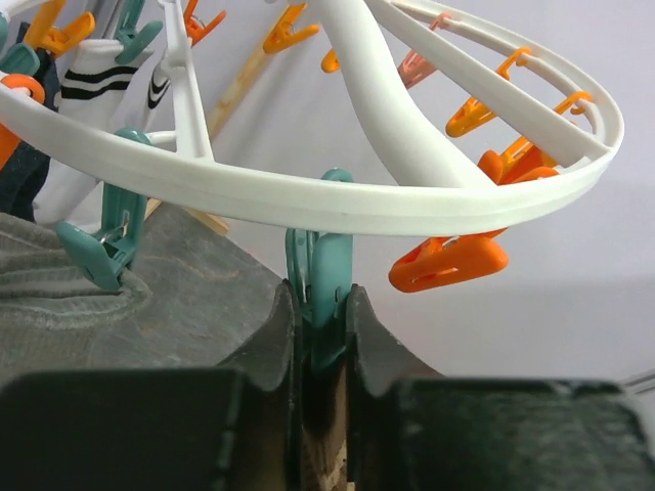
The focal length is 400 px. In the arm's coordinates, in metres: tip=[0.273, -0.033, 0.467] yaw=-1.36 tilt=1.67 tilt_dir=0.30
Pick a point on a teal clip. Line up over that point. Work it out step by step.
Teal clip: at (330, 277)
Where the gripper would land: (328, 297)
Error right in the picture ≈ -0.012 m
Error up in the picture ≈ -0.010 m (measured in the arm's xy plane; from this camera angle, the point appears above the landing spot)
Picture right, in the arm's axes = (cos(yaw), sin(yaw)) = (cos(-1.36), sin(-1.36)) = (0.209, -0.978)
Picture up, in the arm's axes = (-sin(yaw), cos(yaw)) = (0.978, 0.209)
Move = error right × picture right + error up × picture up = -0.012 × (0.209, -0.978) + (-0.010) × (0.978, 0.209) = (-0.012, 0.010) m
Target = tip + move = (0.273, -0.033) + (-0.012, 0.010) = (0.261, -0.023) m
Length of the move = √((-0.012)² + 0.010²) = 0.016 m
Already lined up (within 0.02 m)? 0.016 < 0.02, so yes
